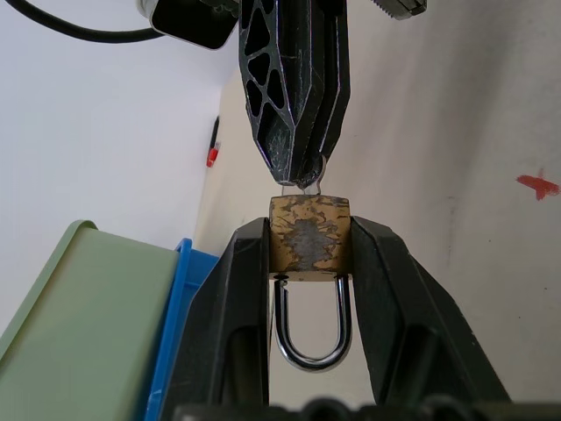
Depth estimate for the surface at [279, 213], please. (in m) 0.095 metres.
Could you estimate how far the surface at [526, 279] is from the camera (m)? 0.124 metres.
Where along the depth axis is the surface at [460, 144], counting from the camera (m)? 0.169 metres.
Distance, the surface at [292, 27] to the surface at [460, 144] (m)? 0.114 metres.
